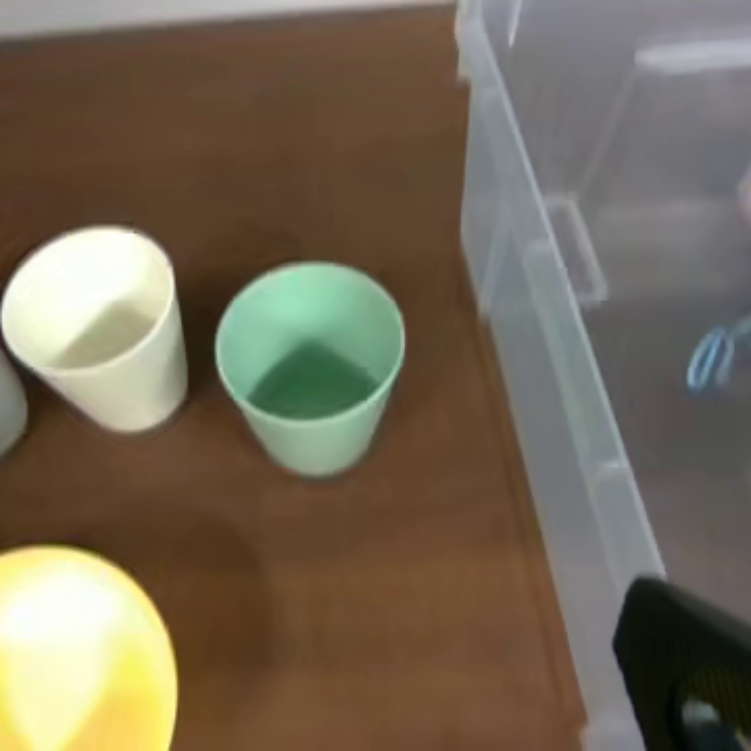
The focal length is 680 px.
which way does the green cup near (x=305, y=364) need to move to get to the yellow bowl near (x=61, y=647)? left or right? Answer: Left.
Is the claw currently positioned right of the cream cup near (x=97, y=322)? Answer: Yes.
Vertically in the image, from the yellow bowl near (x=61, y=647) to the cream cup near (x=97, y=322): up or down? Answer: Up.
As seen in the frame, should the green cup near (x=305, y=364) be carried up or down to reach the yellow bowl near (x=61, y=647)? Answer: Down.
